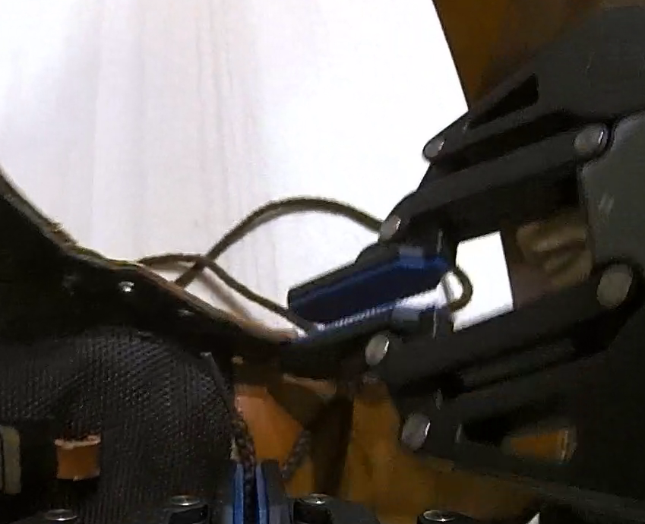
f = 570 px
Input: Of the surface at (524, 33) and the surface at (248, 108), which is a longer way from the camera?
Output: The surface at (524, 33)
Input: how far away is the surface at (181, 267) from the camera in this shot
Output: 27.4 centimeters
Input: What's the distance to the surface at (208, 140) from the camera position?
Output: 29.7 centimeters
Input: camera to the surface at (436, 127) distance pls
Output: 29.1 centimeters
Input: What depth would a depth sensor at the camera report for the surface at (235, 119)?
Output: 30.0 centimeters
